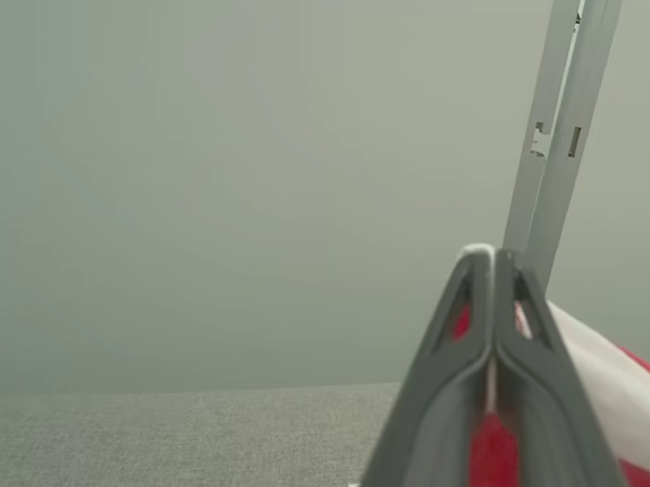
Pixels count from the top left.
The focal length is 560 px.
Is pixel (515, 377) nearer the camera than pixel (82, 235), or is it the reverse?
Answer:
The closer one is pixel (515, 377).
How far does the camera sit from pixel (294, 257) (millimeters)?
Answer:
The depth is 598 millimetres.
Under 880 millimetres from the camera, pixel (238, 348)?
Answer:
yep
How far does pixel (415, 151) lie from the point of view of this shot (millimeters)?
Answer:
The depth is 557 millimetres.
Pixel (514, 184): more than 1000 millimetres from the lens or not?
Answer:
nope
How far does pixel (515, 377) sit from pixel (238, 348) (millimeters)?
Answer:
It's about 582 millimetres.
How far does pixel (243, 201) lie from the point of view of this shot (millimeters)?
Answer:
Around 571 millimetres.
